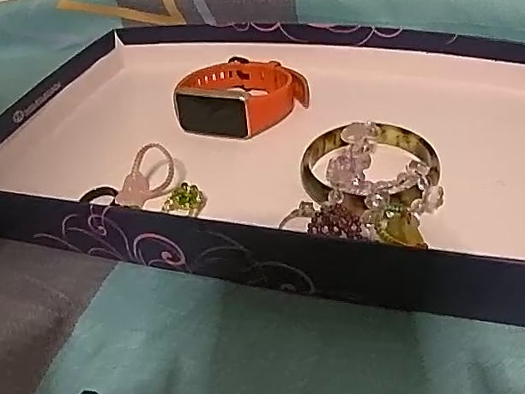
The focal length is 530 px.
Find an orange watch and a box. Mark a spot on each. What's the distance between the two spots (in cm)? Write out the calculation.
Orange watch: at (238, 98), depth ≈ 25.0 cm
Box: at (519, 153), depth ≈ 25.1 cm
Offset across the image ≈ 14.3 cm
Depth offset = 25.1 - 25.0 = 0.1 cm
Straight-line distance = √(offset across the image² + depth offset²) = √(14.3² + 0.1²) = 14.3 cm
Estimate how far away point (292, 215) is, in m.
0.22
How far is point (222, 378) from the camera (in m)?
0.17
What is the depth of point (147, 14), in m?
0.40
